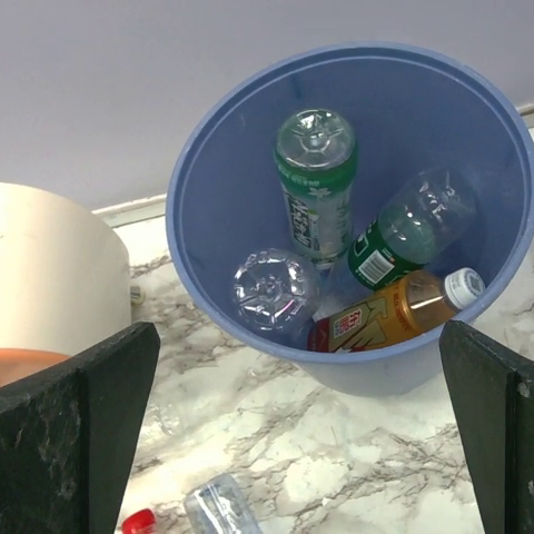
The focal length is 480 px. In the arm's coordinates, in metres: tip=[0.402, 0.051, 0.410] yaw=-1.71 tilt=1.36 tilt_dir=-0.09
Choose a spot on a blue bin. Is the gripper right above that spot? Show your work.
Blue bin: pixel (427, 111)
Going straight down, the gripper lands at: (388, 459)
Error right in the image: about 0.065 m
Error up in the image: about 0.232 m
Image right, in the arm's axes = (cos(yaw), sin(yaw)) = (cos(-1.71), sin(-1.71)) = (-0.139, -0.990)
Image up, in the arm's axes = (-sin(yaw), cos(yaw)) = (0.990, -0.139)
Move = error right * image right + error up * image up = 0.065 * (-0.139, -0.990) + 0.232 * (0.990, -0.139) = (0.221, -0.097) m
Target = tip + move = (0.402, 0.051) + (0.221, -0.097) = (0.623, -0.046) m
Length of the move = sqrt(0.221^2 + (-0.097)^2) = 0.241 m
Lined up (within 0.02 m)? 0.241 >= 0.02, so no
